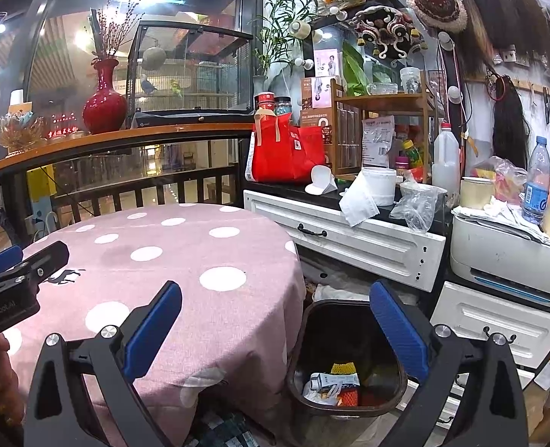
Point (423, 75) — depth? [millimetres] Point (423, 75) sits about 466mm away.
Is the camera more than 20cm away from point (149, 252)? Yes.
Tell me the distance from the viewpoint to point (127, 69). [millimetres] Maybe 908mm.
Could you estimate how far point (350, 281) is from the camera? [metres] About 0.758m from the camera.
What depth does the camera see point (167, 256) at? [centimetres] Estimated at 40.5cm.
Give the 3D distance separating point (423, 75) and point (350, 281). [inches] I get 27.8in.
